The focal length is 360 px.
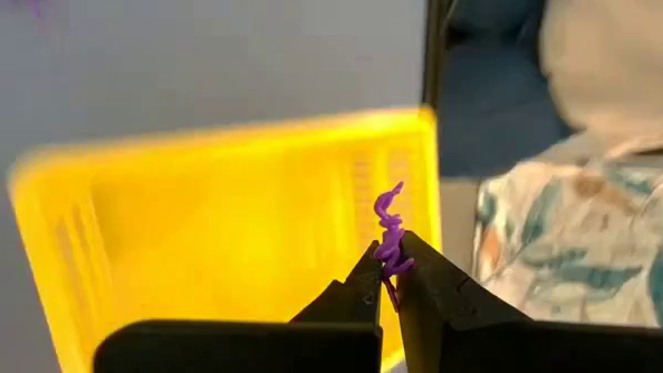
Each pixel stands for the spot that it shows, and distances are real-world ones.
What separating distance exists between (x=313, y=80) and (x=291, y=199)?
0.214 ft

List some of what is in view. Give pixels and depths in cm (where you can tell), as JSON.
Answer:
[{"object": "yellow basket", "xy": [203, 228], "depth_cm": 16.5}, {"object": "purple trinket", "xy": [387, 223]}]

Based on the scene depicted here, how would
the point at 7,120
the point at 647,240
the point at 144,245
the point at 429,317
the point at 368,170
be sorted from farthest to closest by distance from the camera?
the point at 647,240 → the point at 368,170 → the point at 144,245 → the point at 7,120 → the point at 429,317

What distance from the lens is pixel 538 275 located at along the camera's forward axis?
5.442 ft

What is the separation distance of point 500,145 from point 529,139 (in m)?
0.049

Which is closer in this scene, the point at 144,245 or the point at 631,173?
the point at 144,245

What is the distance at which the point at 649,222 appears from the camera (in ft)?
4.531

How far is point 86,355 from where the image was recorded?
0.096 meters

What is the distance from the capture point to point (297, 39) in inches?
7.41

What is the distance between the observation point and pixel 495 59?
18.26 inches

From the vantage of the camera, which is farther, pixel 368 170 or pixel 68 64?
pixel 368 170

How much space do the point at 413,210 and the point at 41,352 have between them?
0.163 m

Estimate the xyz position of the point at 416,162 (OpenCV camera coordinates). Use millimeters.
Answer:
(41, -12, 174)

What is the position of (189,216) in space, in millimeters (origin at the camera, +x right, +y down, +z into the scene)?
(-63, 13, 161)

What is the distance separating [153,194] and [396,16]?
18.1 centimetres

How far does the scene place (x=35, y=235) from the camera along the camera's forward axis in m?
0.084

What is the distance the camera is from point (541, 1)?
0.425 metres

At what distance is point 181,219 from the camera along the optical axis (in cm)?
15.9
